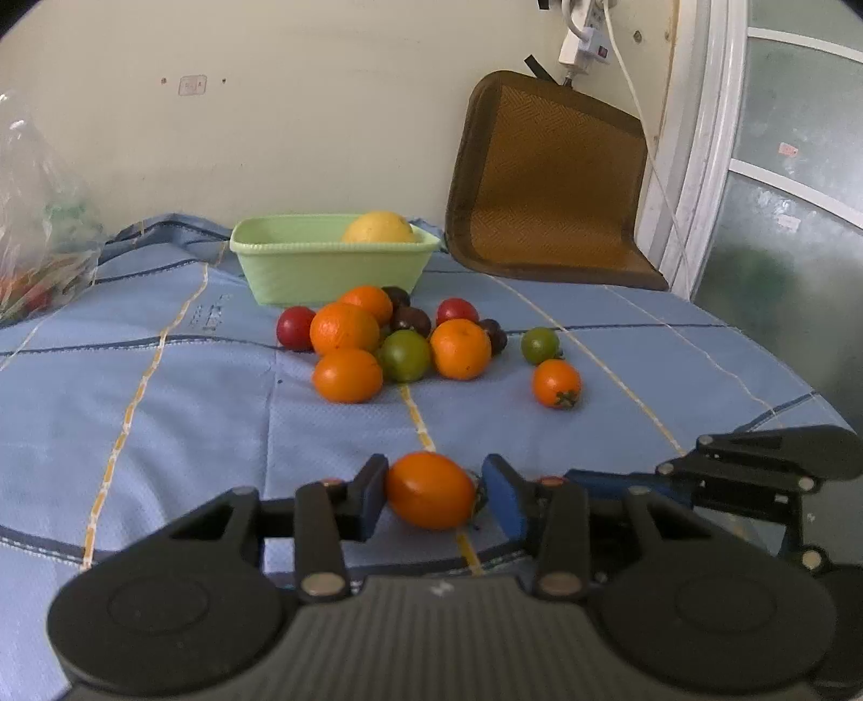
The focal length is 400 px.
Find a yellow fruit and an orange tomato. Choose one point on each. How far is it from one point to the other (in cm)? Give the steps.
Yellow fruit: at (376, 227), depth: about 31.6 cm
Orange tomato: at (430, 490), depth: about 13.1 cm
Gap across the image: about 16.6 cm
Depth gap = 31.6 - 13.1 = 18.5 cm
Distance = sqrt(gap across the image^2 + depth gap^2) = sqrt(16.6^2 + 18.5^2) = 24.9 cm
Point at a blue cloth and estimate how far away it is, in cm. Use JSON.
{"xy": [229, 412], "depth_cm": 18.1}
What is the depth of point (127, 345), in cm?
21.2
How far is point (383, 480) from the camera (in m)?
0.13
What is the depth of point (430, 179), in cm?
48.7
